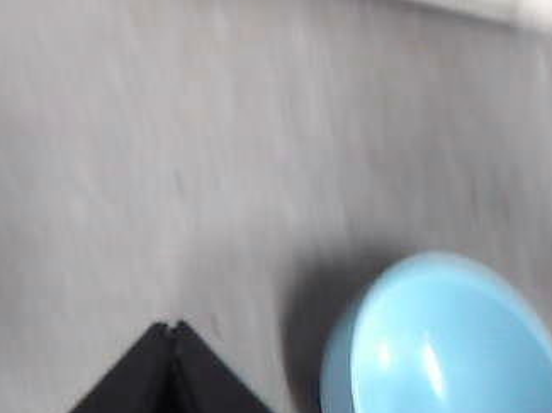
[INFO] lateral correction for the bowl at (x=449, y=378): right
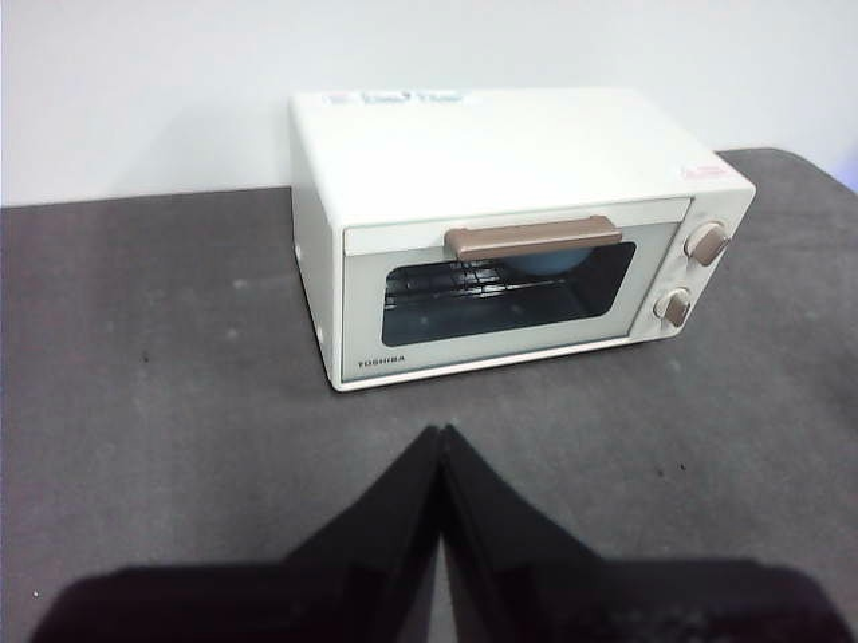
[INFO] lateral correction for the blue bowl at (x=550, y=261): right
